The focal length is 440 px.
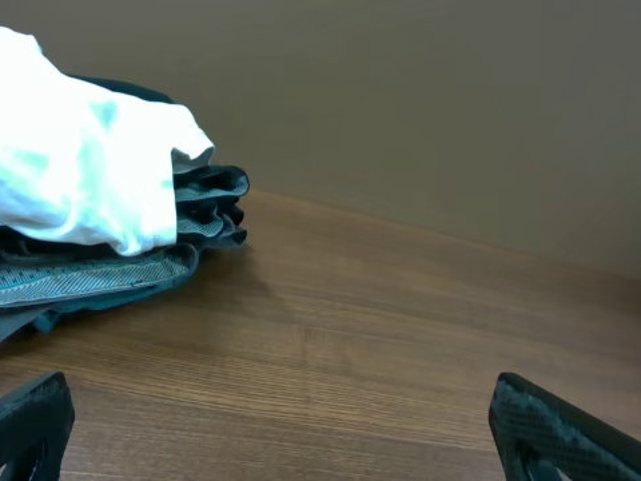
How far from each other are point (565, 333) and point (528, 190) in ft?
0.722

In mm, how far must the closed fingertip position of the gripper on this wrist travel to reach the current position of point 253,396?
227

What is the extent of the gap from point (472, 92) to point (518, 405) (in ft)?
1.813

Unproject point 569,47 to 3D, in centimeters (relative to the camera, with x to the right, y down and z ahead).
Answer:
(30.4, -23.7, 55.4)

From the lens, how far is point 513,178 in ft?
2.101

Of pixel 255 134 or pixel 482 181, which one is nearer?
pixel 255 134

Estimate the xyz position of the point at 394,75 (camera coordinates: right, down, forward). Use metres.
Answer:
(0.091, -0.206, 0.549)

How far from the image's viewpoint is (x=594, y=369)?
1.579 feet

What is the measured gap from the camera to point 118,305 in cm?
30.9

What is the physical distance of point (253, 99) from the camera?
545 mm

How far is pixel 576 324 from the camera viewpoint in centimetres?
55.9

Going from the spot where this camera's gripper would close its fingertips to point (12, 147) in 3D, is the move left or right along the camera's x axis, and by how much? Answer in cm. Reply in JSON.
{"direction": "left", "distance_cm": 15.3}

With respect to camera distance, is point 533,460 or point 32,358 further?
point 32,358

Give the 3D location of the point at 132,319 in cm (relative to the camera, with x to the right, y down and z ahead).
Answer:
(-14.7, 6.2, 32.7)

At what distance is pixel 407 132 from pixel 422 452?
1.332 feet

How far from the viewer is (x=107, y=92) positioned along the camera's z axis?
0.949ft

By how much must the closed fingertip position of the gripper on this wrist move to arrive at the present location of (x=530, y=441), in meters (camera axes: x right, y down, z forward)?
(0.048, 0.004, -0.011)

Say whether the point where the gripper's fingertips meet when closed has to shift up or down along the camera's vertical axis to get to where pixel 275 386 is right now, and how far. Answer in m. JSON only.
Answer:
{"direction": "down", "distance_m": 0.074}

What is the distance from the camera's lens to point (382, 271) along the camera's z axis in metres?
0.518

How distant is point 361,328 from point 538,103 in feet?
1.306

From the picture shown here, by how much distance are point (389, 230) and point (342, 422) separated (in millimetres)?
356

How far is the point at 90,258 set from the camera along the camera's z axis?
0.937 ft

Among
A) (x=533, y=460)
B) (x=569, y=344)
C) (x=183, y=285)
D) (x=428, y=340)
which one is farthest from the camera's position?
(x=569, y=344)

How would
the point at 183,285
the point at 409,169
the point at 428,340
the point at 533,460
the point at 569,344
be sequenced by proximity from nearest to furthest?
the point at 533,460 < the point at 183,285 < the point at 428,340 < the point at 569,344 < the point at 409,169

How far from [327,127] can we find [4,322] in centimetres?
43.3

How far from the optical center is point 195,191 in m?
0.331
